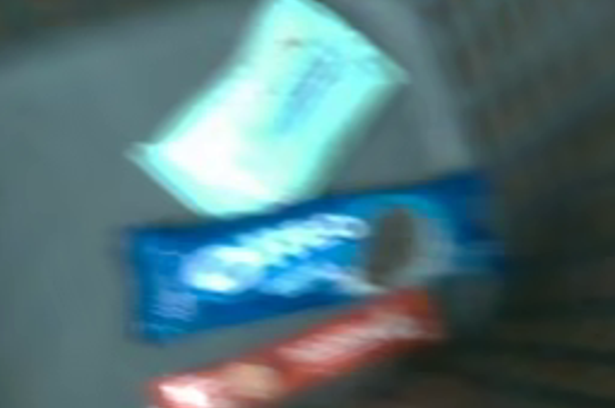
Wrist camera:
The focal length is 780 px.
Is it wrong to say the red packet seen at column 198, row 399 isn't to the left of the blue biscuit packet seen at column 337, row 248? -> Yes.
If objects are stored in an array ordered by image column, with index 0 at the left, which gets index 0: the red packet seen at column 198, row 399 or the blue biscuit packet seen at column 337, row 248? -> The red packet.
